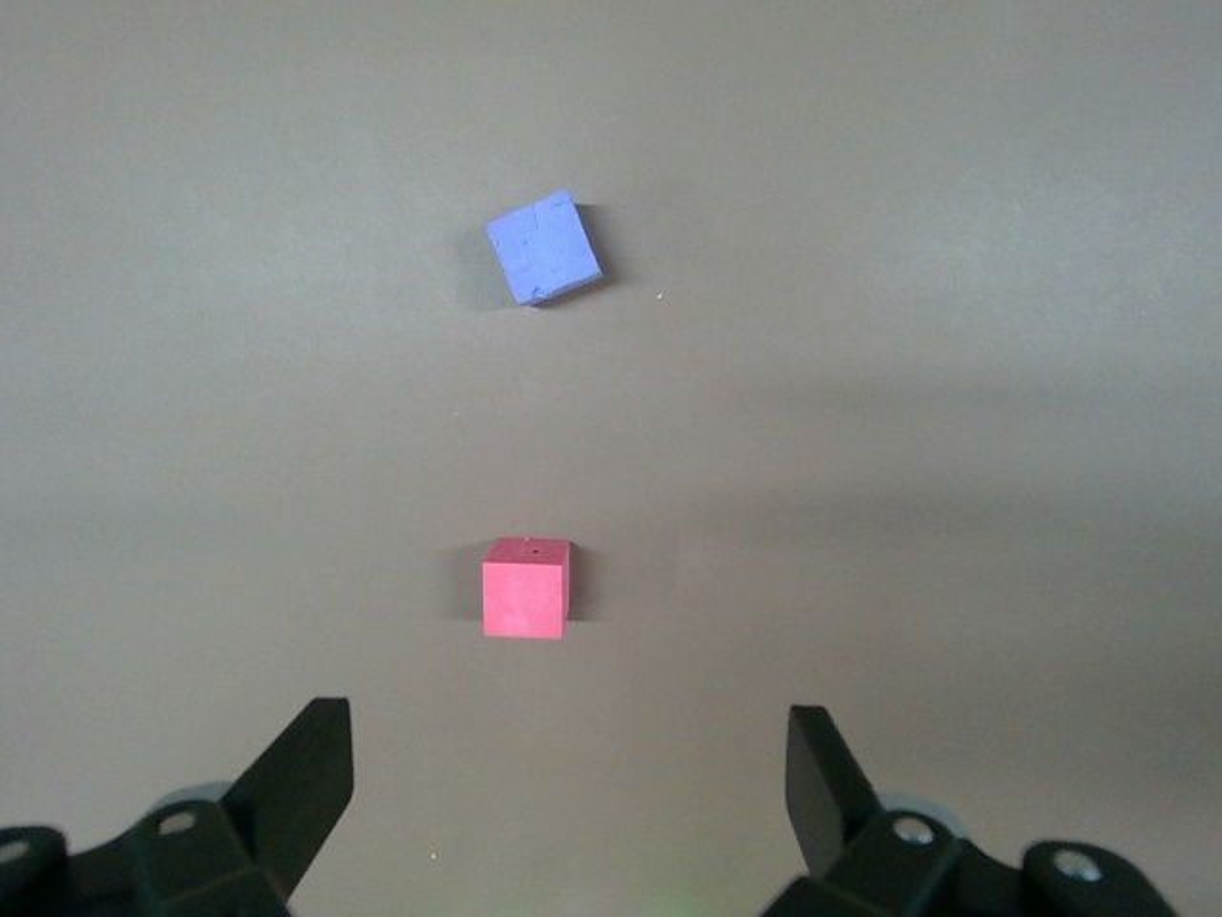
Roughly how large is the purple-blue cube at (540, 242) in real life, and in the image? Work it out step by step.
Physical span ≈ 6.2 cm
Edges: (526, 207), (562, 293)
Span in pixels = √((562 - 526)² + (293 - 207)²) = 93 px
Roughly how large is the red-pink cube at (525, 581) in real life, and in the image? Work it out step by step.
Physical span ≈ 7.7 cm
Edges: (524, 636), (527, 538)
Span in pixels = √((527 - 524)² + (636 - 538)²) = 98 px
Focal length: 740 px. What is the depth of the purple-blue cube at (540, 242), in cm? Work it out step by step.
Distance = focal length × physical span / span in pixels = 740 × 6.2 / 93 = 49.3 cm
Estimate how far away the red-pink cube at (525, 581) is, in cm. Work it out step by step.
Distance = focal length × physical span / span in pixels = 740 × 7.7 / 98 = 58.1 cm
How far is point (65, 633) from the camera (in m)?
0.626
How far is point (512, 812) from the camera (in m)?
0.654
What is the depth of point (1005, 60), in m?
0.525
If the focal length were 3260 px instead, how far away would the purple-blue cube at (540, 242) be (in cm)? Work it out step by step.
Distance = focal length × physical span / span in pixels = 3260 × 6.2 / 93 = 217.3 cm
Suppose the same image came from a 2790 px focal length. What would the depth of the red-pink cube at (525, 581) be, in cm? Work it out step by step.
Distance = focal length × physical span / span in pixels = 2790 × 7.7 / 98 = 219.2 cm
